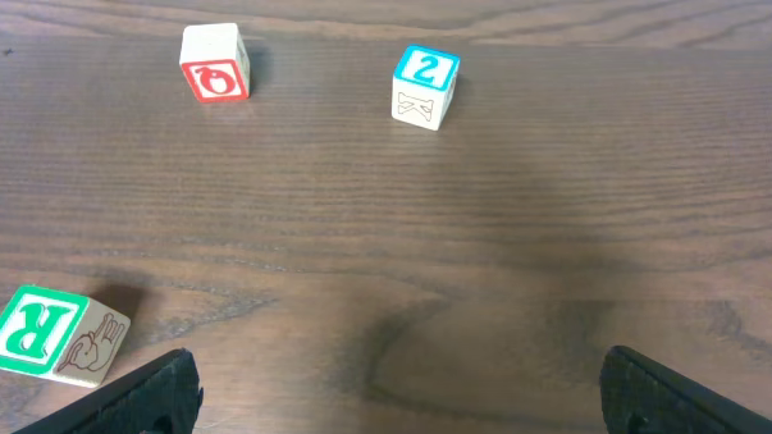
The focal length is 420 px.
> If the only one of the red-edged block seen at <213, 51> and the white-green block seen at <56, 333> left unmoved is the one nearest the lens, is the red-edged block seen at <213, 51> left unmoved?
Options: no | yes
no
> To widen the gap between the red-edged block seen at <213, 51> and the white-green block seen at <56, 333>, which way in the picture should the red-edged block seen at <213, 51> be slid, left or right?
Options: left | right
right
> If the camera image is displayed rotated a half-turn, which side, right or left, would the white-green block seen at <56, 333> be on relative to the red-edged block seen at <213, 51>?
Options: right | left
right
